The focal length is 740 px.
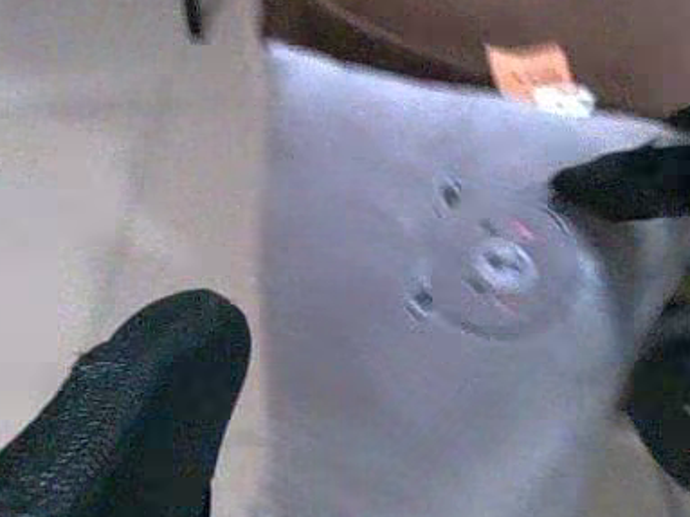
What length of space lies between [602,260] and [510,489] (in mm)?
149

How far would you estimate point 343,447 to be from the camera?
0.443 metres

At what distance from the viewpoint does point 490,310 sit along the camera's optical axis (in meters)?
0.373

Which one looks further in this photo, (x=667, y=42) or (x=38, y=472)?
(x=667, y=42)

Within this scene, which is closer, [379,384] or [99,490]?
[99,490]

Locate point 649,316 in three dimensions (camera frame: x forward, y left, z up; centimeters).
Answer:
(37.2, -16.0, -3.0)

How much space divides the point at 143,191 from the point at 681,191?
2.368 ft

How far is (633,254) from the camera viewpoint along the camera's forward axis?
1.163 feet

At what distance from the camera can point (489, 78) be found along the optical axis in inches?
16.82

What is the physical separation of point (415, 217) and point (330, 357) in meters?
0.098

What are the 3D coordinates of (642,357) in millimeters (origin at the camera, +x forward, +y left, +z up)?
(380, -160, -53)

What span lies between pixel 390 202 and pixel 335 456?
16.4cm

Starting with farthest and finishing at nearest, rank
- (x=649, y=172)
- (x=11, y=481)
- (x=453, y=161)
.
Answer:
(x=453, y=161) > (x=649, y=172) > (x=11, y=481)

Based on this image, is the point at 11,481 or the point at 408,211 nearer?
the point at 11,481

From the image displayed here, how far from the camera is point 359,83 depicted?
0.420 m

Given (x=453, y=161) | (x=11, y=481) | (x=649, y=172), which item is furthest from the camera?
(x=453, y=161)

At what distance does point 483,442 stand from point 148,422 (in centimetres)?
35.3

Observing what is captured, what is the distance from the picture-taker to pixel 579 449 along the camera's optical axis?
1.327 feet

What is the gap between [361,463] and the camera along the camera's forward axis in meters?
0.441

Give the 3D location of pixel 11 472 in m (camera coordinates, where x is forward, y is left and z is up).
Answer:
(0.064, 0.028, -0.018)

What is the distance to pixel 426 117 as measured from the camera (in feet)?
1.298

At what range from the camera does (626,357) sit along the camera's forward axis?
37.7 cm

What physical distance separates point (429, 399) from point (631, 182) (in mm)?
161
